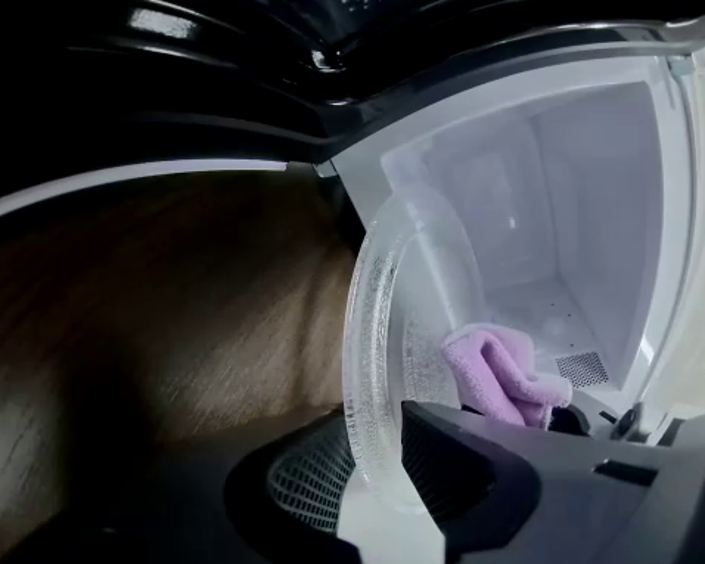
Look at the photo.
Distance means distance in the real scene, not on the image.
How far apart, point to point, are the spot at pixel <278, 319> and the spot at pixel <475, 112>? 15.0 centimetres
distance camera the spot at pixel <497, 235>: 34.5 centimetres
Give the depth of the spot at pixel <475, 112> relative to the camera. 9.4 centimetres
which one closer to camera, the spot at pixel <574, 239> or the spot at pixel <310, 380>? The spot at pixel <310, 380>
